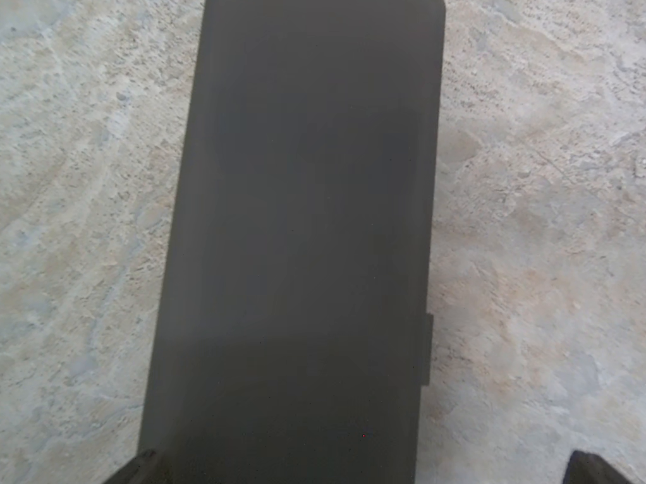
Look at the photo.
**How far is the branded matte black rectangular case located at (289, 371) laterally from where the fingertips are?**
Best guess: 21 millimeters to the left.

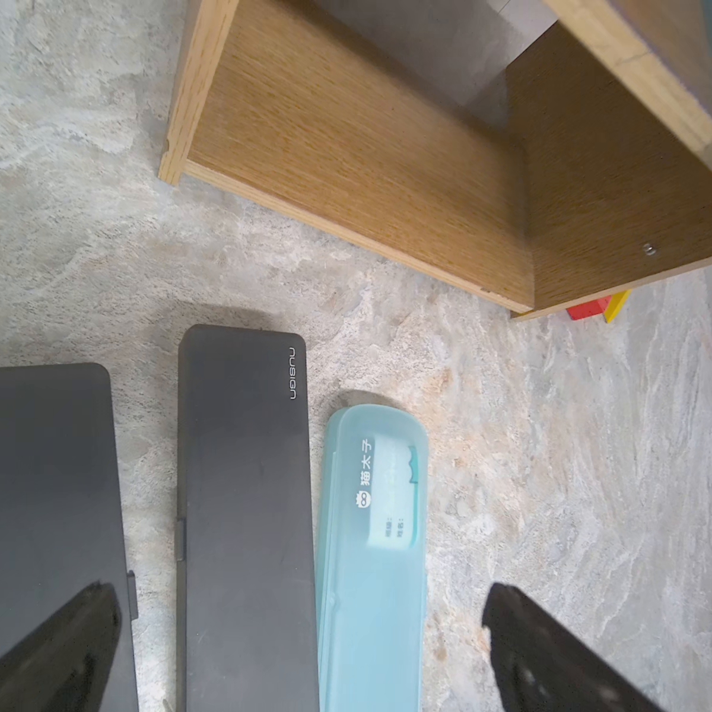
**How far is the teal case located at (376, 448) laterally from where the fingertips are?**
Best guess: 45 millimeters to the right.

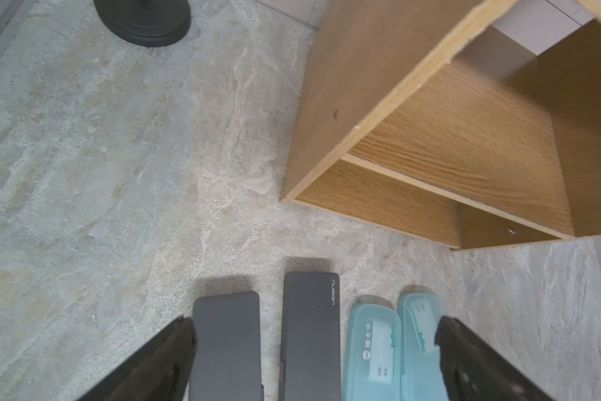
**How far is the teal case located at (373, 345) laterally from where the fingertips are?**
Best guess: 70 millimeters to the right.

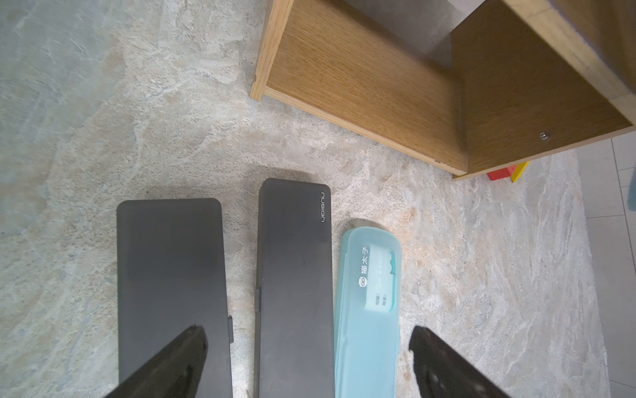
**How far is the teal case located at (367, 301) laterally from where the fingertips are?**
Best guess: 60 millimeters to the right.

